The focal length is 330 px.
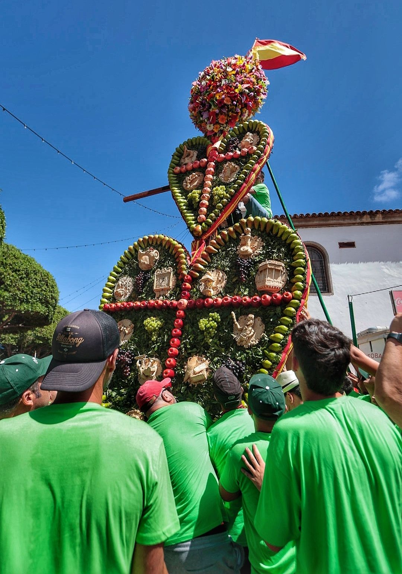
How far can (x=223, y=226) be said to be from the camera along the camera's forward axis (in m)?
4.65

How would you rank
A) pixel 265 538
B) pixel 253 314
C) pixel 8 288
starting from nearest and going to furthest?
1. pixel 265 538
2. pixel 253 314
3. pixel 8 288

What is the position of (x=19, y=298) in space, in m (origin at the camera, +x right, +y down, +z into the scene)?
(-8.38, 0.52, 15.20)

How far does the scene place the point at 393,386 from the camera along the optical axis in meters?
1.31

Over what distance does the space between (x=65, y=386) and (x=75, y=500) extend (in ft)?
1.12

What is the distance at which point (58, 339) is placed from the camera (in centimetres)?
122

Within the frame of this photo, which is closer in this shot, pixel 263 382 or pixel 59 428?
pixel 59 428

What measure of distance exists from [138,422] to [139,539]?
1.11ft

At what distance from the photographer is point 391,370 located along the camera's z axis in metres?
1.35

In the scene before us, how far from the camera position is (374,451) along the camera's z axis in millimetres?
1176

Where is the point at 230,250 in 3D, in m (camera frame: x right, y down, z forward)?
(0.37, -0.45, 4.07)

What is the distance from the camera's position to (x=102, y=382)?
1.24 metres

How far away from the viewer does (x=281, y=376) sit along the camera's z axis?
8.83 feet

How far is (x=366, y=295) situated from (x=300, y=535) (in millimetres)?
11885

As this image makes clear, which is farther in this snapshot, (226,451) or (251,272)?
(251,272)

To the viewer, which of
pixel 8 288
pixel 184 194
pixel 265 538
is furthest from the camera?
pixel 8 288

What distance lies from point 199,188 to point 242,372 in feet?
8.65

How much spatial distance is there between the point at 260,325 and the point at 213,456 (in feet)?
5.52

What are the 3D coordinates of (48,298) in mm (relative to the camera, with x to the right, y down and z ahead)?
(-7752, 588, 16781)

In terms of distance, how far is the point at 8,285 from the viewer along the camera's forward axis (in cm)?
1485

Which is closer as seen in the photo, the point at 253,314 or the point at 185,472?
the point at 185,472

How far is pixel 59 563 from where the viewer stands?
968mm

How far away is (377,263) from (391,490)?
489 inches
